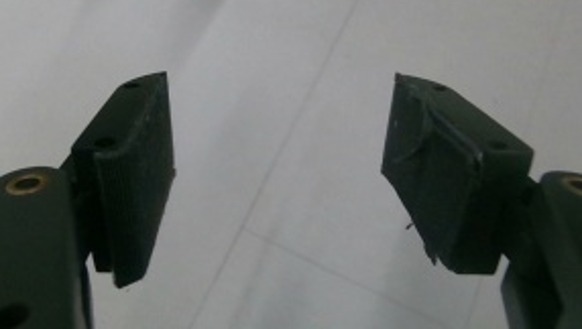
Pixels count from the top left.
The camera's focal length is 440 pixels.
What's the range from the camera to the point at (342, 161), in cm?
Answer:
19.8 centimetres
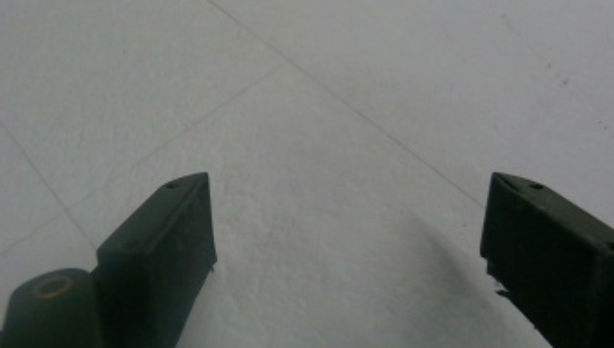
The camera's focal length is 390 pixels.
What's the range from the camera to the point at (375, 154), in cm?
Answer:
13.5 centimetres
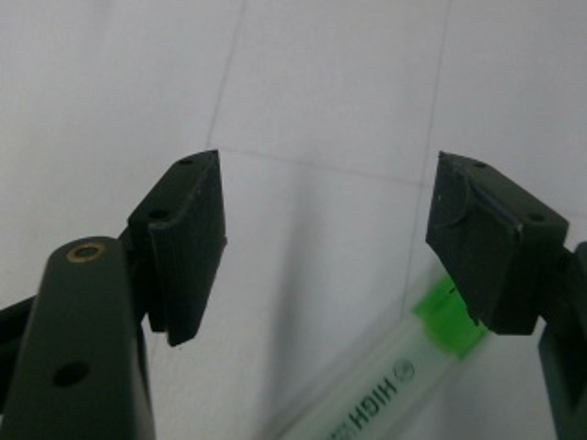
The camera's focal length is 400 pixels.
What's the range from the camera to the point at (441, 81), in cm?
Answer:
17.8 centimetres
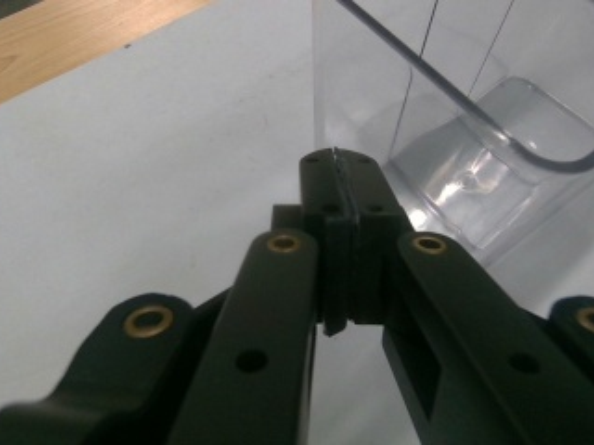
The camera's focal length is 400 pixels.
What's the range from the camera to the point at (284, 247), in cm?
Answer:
8.4 centimetres
